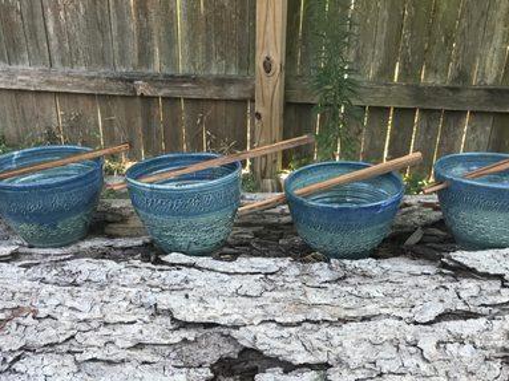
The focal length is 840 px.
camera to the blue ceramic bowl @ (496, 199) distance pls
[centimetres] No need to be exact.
About 80 cm.
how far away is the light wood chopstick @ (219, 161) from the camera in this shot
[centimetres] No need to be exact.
About 84 cm.
